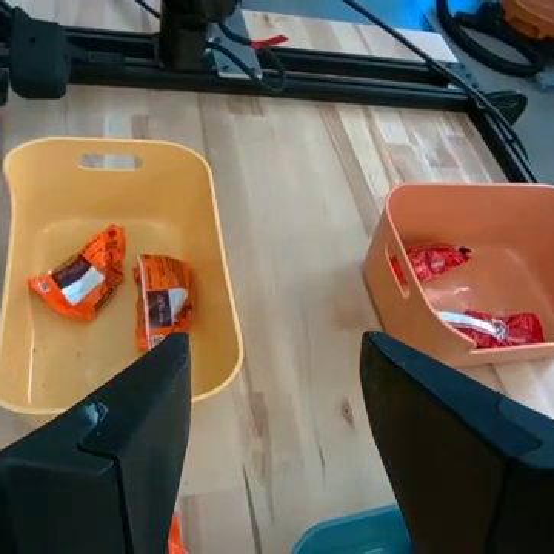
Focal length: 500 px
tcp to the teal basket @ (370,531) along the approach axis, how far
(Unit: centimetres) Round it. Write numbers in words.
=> ten centimetres
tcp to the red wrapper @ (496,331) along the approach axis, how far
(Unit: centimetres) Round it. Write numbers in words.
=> twenty-four centimetres
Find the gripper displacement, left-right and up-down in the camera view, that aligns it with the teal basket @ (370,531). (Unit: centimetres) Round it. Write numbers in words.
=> six centimetres to the right, then sixteen centimetres down
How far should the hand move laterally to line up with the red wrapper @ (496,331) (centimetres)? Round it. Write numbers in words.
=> eighteen centimetres to the right
